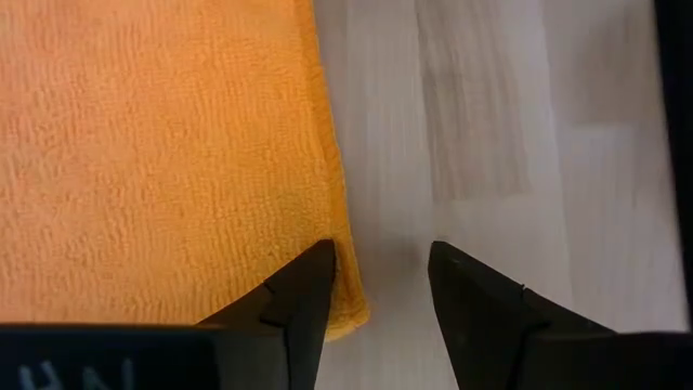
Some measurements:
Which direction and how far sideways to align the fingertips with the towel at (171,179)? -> 0.064 m to the left, approximately.
